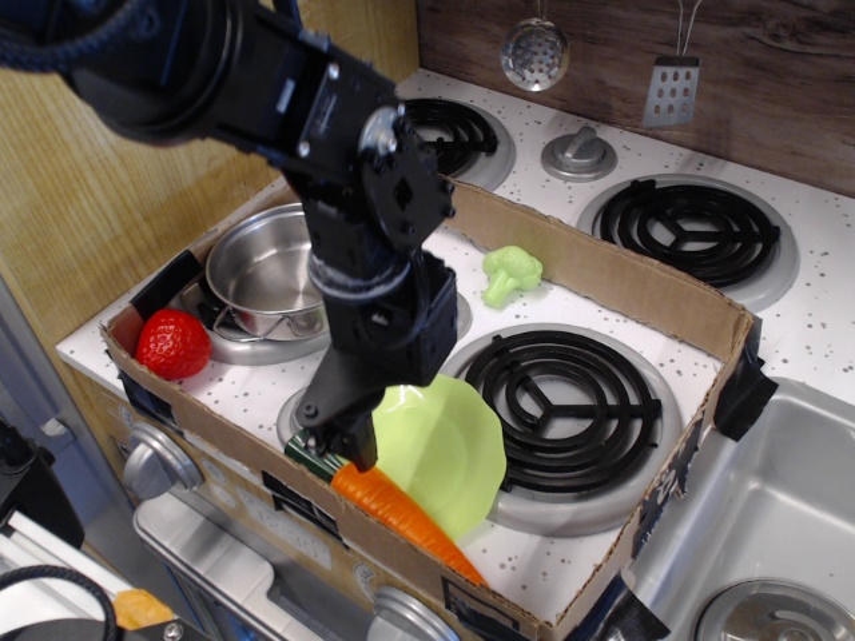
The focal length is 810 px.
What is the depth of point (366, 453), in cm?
35.0
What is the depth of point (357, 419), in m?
0.332
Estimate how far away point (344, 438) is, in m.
0.334
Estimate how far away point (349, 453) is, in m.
0.342
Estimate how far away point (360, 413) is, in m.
0.337
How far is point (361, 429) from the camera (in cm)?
33.3
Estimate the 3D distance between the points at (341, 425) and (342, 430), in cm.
0.2
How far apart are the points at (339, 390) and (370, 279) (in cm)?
5.3
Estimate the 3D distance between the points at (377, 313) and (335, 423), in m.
0.055
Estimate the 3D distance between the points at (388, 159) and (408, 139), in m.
0.011
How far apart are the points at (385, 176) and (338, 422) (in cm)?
11.7
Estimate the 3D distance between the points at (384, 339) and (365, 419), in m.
0.040
